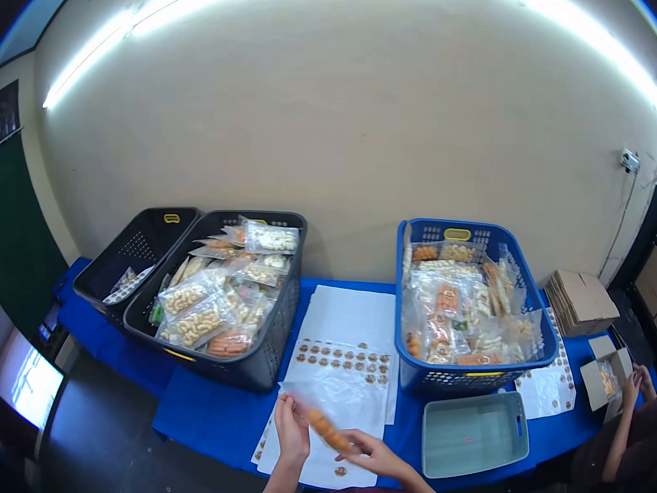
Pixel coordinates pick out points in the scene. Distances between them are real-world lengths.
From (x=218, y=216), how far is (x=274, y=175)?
27.3cm

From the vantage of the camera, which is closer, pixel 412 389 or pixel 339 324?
pixel 412 389

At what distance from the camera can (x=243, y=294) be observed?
635 mm

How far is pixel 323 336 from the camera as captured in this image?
2.778 ft

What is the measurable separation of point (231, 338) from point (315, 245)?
53.5 cm

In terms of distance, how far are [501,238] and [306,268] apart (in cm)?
78.2

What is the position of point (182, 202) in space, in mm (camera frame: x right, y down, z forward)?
(-648, -198, 971)

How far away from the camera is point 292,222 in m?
0.833

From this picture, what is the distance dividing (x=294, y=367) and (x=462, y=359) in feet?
1.702

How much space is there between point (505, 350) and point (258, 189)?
0.971 meters

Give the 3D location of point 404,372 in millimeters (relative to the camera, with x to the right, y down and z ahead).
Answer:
(192, 320, 563)

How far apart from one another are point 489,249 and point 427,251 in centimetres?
25.4

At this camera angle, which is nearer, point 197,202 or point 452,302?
point 452,302

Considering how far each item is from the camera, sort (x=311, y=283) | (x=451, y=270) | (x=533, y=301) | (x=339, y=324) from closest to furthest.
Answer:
(x=533, y=301), (x=451, y=270), (x=339, y=324), (x=311, y=283)

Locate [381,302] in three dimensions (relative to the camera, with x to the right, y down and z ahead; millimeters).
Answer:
(206, 217, 947)

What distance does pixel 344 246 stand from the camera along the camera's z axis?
964 millimetres

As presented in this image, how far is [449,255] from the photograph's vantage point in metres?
0.840

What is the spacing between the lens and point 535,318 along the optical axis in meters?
0.498

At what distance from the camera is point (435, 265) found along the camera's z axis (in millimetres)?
823

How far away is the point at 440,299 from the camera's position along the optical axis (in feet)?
2.136

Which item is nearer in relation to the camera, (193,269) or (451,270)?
(193,269)

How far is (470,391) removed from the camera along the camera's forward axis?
1.794ft

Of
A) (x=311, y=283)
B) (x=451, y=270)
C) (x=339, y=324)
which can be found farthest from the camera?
(x=311, y=283)
